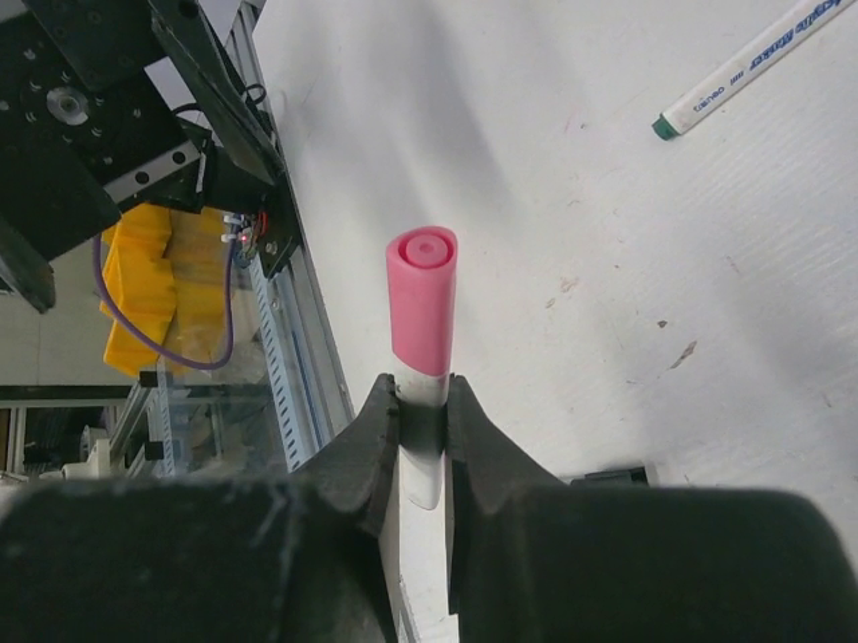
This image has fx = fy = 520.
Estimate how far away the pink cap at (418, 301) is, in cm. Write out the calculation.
Real size ≈ 1.1 cm
Opposite edges: (390, 301), (453, 301)
Size in pixels = 453 - 390 = 63 px
Distance from the camera = focal length · real size / size in pixels = 520 · 1.1 / 63 = 9.1 cm
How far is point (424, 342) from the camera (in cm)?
9.9
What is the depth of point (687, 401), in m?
0.21
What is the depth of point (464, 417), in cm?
10.8
